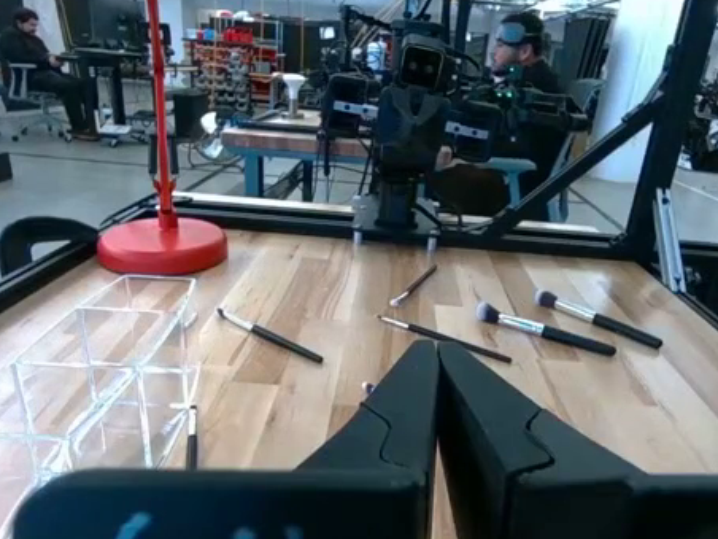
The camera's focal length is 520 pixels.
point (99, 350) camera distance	40.3 cm
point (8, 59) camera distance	396.3 cm
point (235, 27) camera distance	308.8 cm
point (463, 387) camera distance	8.2 cm
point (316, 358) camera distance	40.1 cm
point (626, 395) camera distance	37.5 cm
